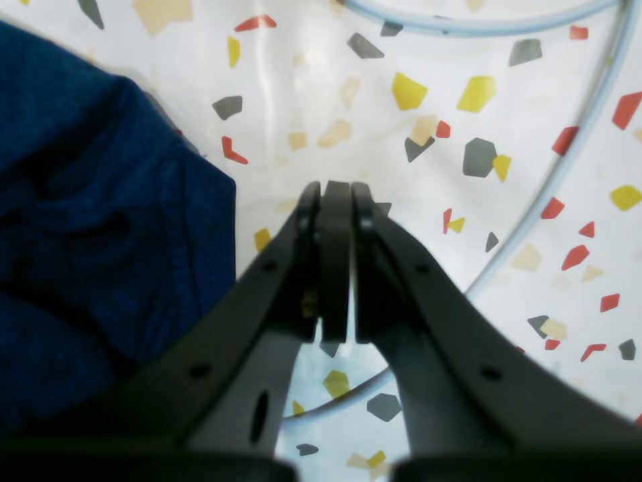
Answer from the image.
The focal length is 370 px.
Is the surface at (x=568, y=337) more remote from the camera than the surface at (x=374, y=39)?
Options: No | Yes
Yes
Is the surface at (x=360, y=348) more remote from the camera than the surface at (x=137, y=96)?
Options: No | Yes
Yes
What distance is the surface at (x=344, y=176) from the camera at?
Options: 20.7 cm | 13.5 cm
13.5 cm
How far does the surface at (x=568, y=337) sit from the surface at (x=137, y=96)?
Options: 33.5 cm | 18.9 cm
18.9 cm
